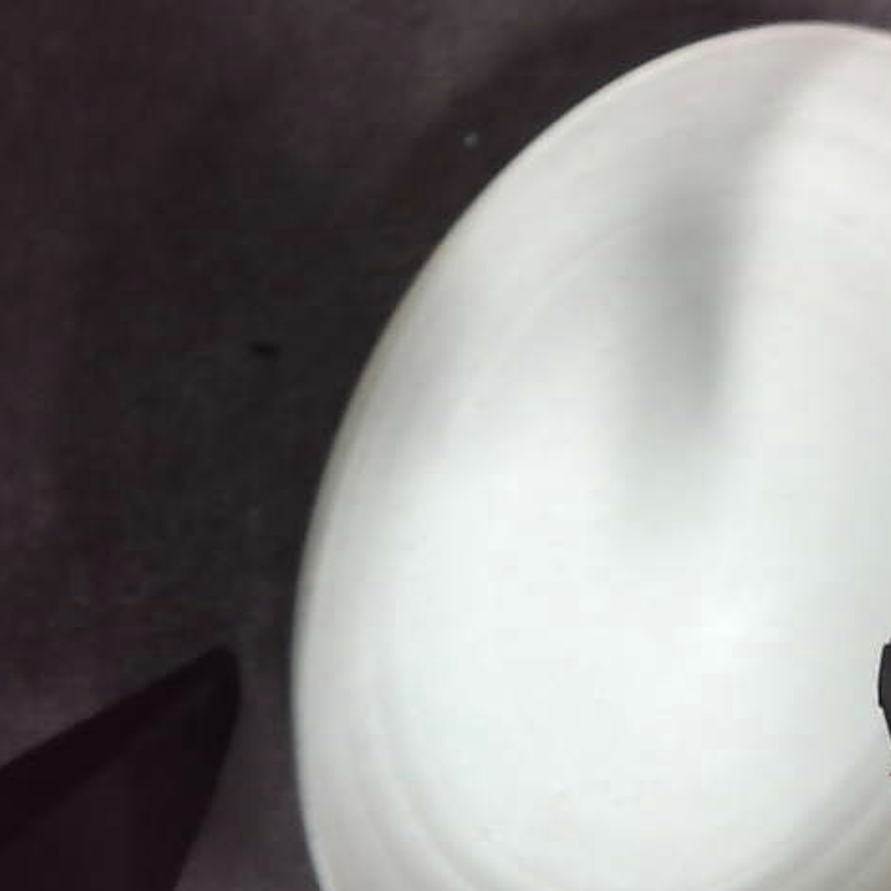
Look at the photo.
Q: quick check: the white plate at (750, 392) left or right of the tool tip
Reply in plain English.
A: Relative to the end effector, the white plate falls on the right.
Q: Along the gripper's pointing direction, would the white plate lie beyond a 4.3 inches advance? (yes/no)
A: no
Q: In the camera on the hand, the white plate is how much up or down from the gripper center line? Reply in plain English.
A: Aligning the fingers with the white plate, as seen in the wrist camera, takes a vertical move of 0.8 inches up.
